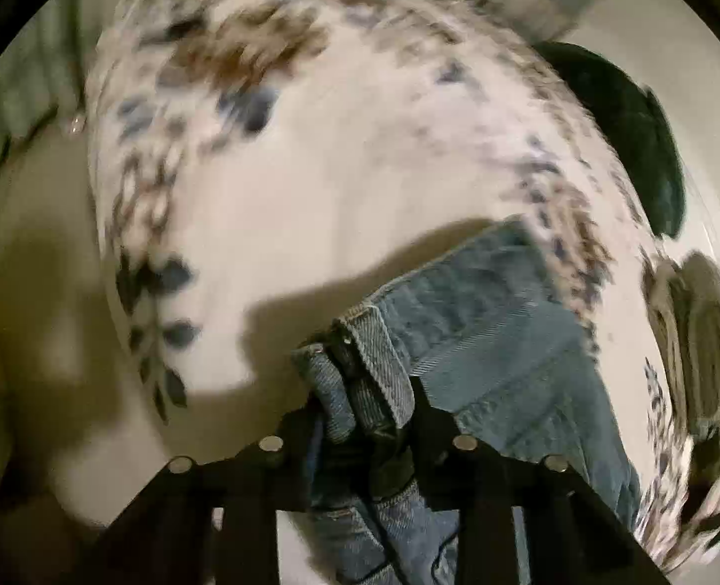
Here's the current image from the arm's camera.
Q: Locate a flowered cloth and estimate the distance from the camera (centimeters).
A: (312, 179), 21 centimeters
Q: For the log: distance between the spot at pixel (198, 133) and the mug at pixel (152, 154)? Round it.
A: I can't tell, because I don't see any mug.
